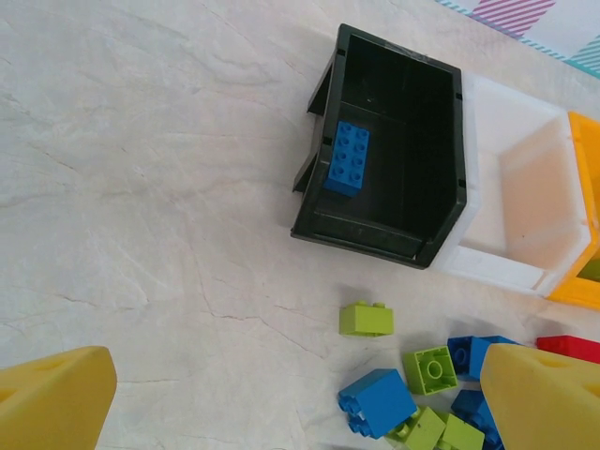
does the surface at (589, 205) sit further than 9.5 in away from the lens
yes

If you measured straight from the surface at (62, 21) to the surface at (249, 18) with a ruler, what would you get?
Estimated: 17.7 cm.

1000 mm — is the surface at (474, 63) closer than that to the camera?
yes

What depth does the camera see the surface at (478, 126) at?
It's 38.2 cm away.

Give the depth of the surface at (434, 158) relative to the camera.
32.7 cm or so.

